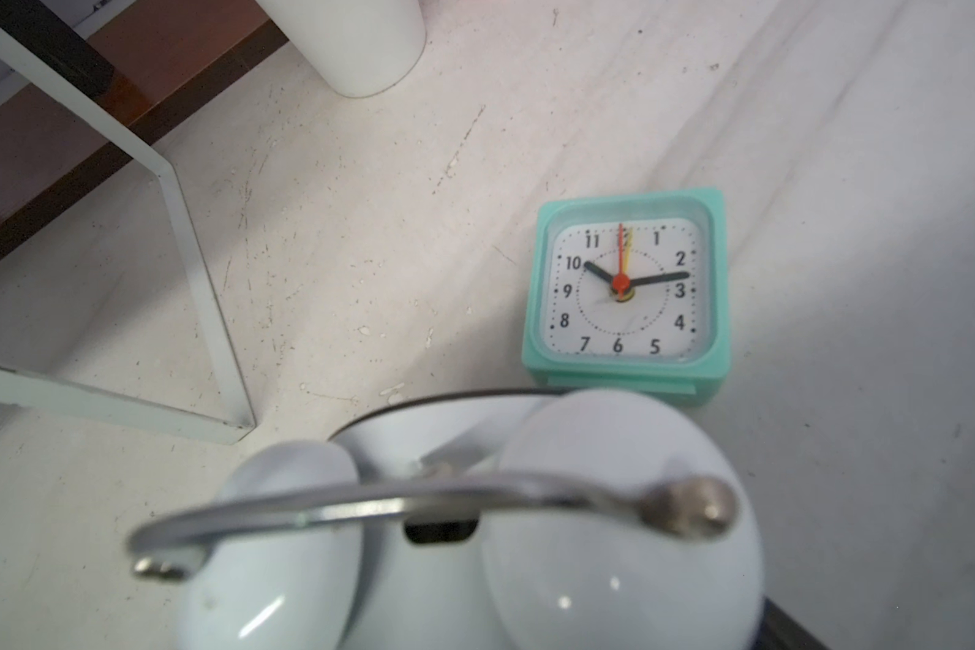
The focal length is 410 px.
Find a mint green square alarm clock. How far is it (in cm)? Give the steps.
Pixel: (626, 306)
Opposite edges: (528, 303), (727, 295)
Size in the image = sqrt((727 - 528)^2 + (303 - 295)^2) = 199 px
Real size: about 6.0 cm
Depth = focal length * real size / size in the image = 410 * 6.0 / 199 = 12.4 cm
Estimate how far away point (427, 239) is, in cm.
19.6
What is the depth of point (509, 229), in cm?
18.5
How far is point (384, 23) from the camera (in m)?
0.21
